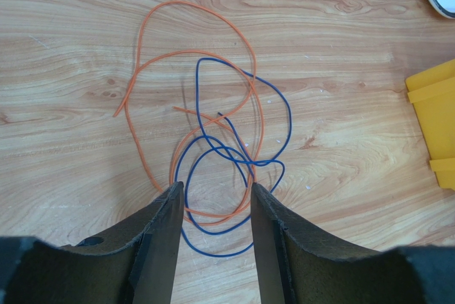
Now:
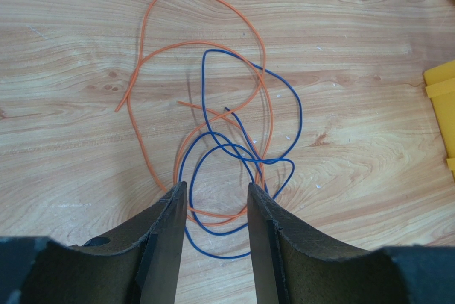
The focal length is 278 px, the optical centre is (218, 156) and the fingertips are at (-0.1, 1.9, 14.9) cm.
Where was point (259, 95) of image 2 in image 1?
[250, 100]
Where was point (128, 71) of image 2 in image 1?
[125, 79]
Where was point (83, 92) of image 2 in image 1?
[83, 98]
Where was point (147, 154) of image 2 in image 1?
[144, 157]
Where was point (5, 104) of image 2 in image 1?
[8, 110]
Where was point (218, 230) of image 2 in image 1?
[212, 230]
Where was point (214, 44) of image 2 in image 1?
[207, 53]
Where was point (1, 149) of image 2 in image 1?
[4, 153]
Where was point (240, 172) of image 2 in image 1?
[233, 174]
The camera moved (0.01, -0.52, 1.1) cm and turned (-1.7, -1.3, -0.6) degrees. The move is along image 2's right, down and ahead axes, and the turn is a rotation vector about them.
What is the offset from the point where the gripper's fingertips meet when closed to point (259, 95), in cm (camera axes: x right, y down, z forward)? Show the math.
Same point in image 1: (250, 100)
Lens distortion: small
Without the rotation = (250, 100) rotated by (1.7, 1.3, 0.6) degrees = (257, 92)
Shift in y = 92 - 95 = -3 px, too small to triangulate
Estimated depth ~ 25.3 cm
Right of the camera = (x - centre x) * depth / focal length = (259 - 218) * 25.3 / 278 = 3.7 cm
Down from the camera = (y - centre y) * depth / focal length = (95 - 156) * 25.3 / 278 = -5.6 cm
From the fingertips = (right, down, depth) - fingertips = (3.7, -5.6, 25.3) - (-0.1, 1.9, 14.9) = (3.8, -7.5, 10.4) cm
Would the fingertips close on that exact spot? no
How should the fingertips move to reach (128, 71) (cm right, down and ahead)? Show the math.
Same point in image 1: (125, 79)
Lens distortion: small
Without the rotation = (125, 79) rotated by (1.7, 1.3, 0.6) degrees = (132, 70)
Shift in x = 132 - 128 = 4 px, too small to triangulate
Estimated depth ~ 21.5 cm
Right of the camera = (x - centre x) * depth / focal length = (128 - 218) * 21.5 / 278 = -7.0 cm
Down from the camera = (y - centre y) * depth / focal length = (71 - 156) * 21.5 / 278 = -6.6 cm
From the fingertips = (right, down, depth) - fingertips = (-7.0, -6.6, 21.5) - (-0.1, 1.9, 14.9) = (-6.9, -8.5, 6.6) cm
Would the fingertips close on that exact spot? no
